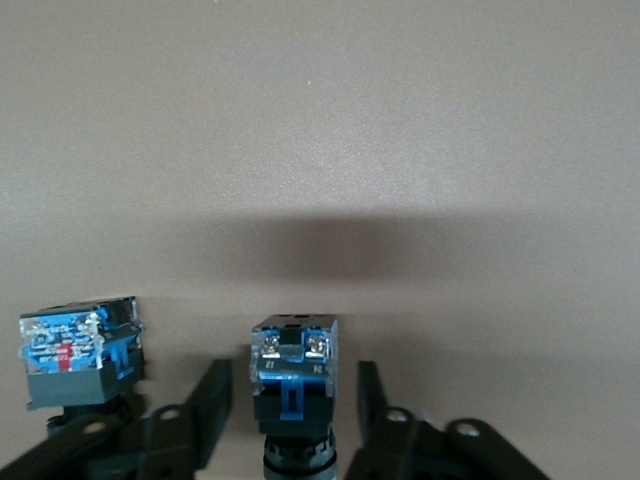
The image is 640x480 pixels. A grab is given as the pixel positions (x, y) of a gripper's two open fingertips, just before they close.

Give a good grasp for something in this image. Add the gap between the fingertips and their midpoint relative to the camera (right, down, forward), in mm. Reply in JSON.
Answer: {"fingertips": [[19, 371], [180, 321]], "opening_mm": 83, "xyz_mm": [-102, 48, 175]}

